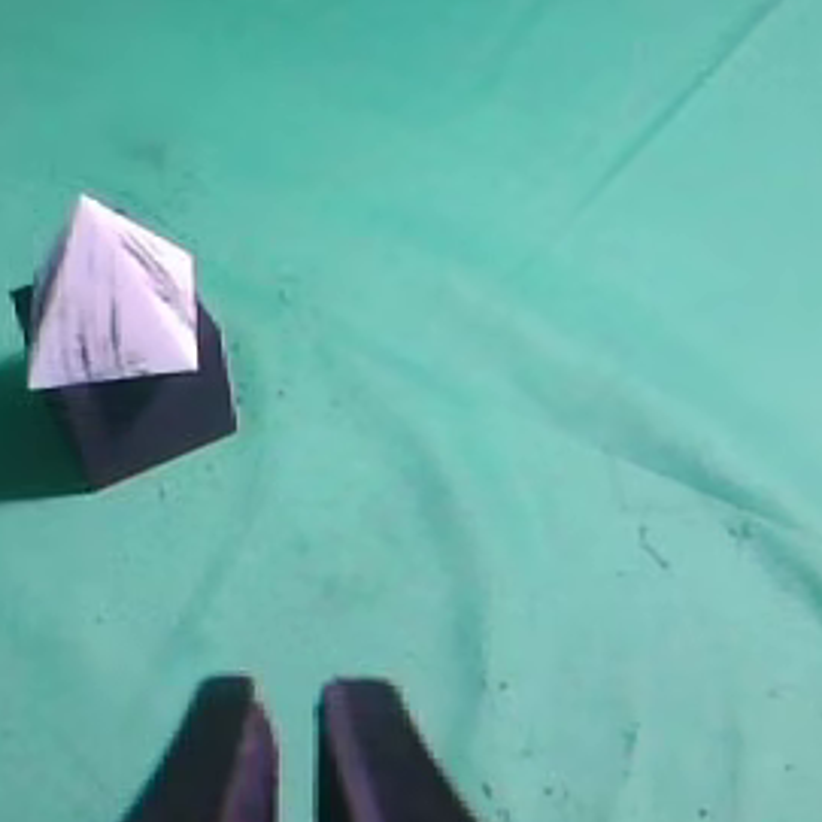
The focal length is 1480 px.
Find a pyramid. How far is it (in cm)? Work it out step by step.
Position in the image: (116, 316)
Opposite edges: (105, 206), (114, 379)
Apparent span = √((114 − 105)² + (379 − 206)²) = 173 px
Actual span ≈ 6.2 cm
Depth = focal length × actual span / apparent span = 1480 × 6.2 / 173 = 53.0 cm
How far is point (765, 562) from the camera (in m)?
0.510
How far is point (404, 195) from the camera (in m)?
0.669
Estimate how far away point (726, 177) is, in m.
0.656
